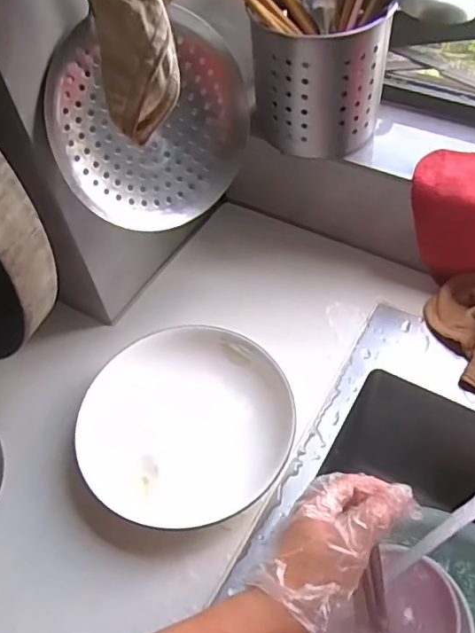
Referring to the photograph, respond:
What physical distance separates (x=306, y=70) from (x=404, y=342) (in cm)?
26.8

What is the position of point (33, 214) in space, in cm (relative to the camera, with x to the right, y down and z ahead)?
(-12.4, -6.2, 32.8)

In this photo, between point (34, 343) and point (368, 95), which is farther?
point (34, 343)

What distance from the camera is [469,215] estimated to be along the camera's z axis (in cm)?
49.1

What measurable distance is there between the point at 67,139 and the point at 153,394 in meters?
0.225

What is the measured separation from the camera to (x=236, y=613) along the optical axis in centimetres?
31.8

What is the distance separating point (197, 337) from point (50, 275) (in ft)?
0.535

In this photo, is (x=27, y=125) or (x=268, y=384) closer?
(x=27, y=125)

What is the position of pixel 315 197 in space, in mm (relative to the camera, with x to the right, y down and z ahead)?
(83, -125, 561)

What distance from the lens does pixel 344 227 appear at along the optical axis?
1.911ft

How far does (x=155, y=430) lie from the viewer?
0.473m

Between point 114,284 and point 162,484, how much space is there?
20.3 cm

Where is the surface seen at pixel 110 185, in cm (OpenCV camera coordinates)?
(-10.2, -10.5, 43.0)

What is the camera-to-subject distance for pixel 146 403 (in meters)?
0.480

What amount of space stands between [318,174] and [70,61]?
0.856 feet

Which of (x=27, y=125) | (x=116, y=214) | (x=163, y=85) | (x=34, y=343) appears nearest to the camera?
(x=163, y=85)

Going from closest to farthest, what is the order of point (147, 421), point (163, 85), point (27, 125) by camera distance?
1. point (163, 85)
2. point (27, 125)
3. point (147, 421)

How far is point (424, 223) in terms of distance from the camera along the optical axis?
0.516 metres

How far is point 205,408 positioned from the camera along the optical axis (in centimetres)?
48.8

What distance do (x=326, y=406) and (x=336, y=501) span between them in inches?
5.10

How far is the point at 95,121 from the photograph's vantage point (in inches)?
16.16

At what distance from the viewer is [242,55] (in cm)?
53.0

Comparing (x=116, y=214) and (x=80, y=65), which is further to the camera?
(x=116, y=214)
